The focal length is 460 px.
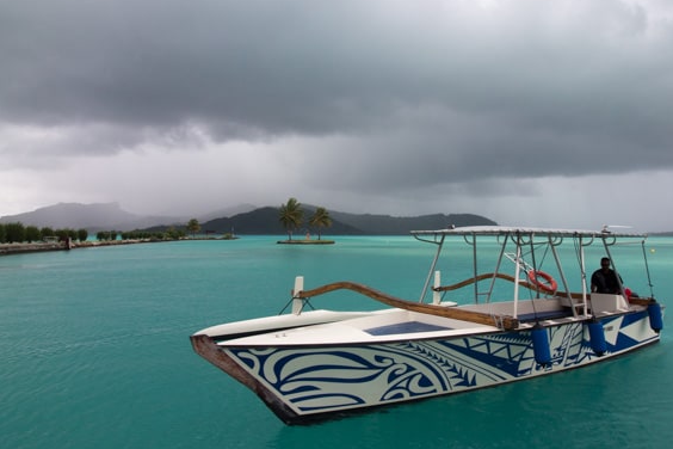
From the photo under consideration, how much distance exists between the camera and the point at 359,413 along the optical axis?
8956 mm

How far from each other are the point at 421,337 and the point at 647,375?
7747 mm

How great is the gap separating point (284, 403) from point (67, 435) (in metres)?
4.34

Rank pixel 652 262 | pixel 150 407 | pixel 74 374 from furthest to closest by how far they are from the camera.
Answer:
pixel 652 262
pixel 74 374
pixel 150 407

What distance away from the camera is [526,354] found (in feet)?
32.5

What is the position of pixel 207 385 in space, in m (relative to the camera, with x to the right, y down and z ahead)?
(-3.25, 4.15, 11.96)

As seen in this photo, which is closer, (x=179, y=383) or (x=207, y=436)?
(x=207, y=436)

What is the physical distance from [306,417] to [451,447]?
2.69 meters

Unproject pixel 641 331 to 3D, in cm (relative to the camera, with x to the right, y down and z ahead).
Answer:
(946, 336, 1318)

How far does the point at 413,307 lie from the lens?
10996 mm

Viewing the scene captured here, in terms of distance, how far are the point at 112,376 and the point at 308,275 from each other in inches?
1262

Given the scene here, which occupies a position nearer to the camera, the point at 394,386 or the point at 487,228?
the point at 394,386

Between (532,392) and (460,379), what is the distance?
2.37 m

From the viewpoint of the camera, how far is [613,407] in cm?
940

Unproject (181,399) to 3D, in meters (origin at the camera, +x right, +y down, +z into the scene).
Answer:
(-3.54, 4.12, 10.96)

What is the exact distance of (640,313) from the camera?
1275 centimetres

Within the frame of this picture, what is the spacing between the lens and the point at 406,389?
8.82 metres

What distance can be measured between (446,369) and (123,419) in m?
6.74

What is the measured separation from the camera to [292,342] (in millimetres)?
8153

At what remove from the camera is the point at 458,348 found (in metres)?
8.95

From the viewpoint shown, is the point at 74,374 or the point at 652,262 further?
the point at 652,262

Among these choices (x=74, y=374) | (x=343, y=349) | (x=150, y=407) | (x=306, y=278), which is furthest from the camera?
(x=306, y=278)

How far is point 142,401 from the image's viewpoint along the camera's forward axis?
10.9m
